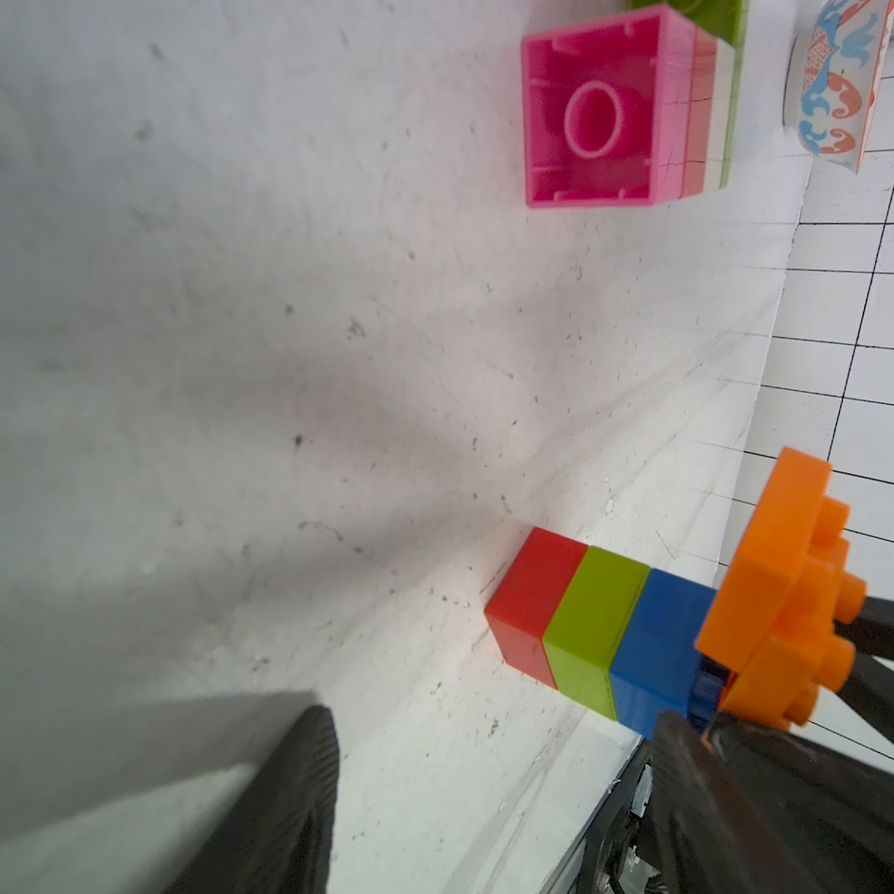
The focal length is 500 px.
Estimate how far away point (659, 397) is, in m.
0.253
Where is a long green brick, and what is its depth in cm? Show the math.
Pixel: (580, 641)
Edge pixels: (550, 622), (621, 637)
Size in pixels = √((621 - 550)² + (637 - 622)²) = 73 px
Real size ≈ 1.9 cm
Distance from the camera = focal length · real size / size in pixels = 500 · 1.9 / 73 = 13.0 cm
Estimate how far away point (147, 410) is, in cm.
6.1
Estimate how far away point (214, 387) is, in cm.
6.7
